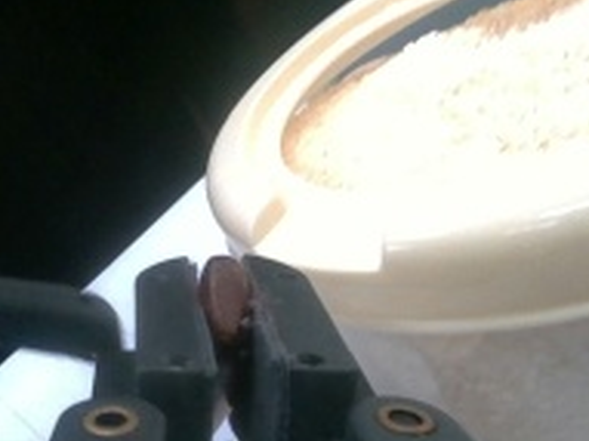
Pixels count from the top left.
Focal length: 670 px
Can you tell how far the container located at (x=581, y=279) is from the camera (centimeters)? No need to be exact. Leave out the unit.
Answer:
13
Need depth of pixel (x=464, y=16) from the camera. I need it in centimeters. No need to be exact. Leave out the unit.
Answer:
26
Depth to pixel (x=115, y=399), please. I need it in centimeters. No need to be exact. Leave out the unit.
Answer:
7
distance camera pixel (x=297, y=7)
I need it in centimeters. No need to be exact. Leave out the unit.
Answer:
155
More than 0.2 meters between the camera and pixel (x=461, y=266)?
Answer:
no
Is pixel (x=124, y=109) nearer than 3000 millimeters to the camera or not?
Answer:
yes
